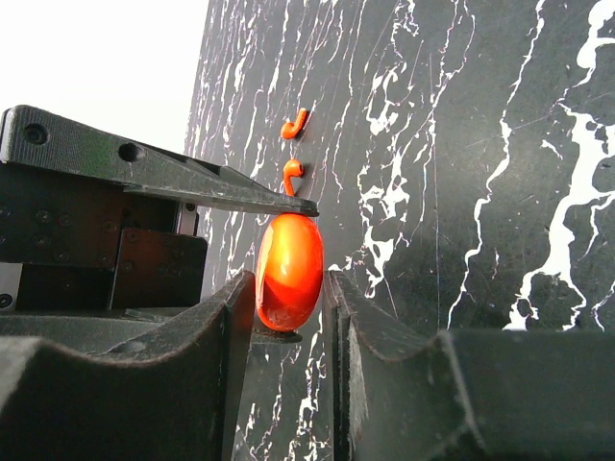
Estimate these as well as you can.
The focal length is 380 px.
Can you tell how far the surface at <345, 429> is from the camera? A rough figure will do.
Roughly 8 centimeters.
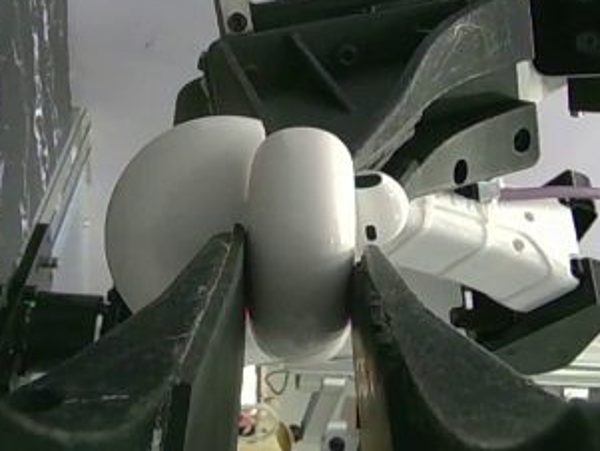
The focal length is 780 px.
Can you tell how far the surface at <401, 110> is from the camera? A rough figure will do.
Roughly 19 centimeters.
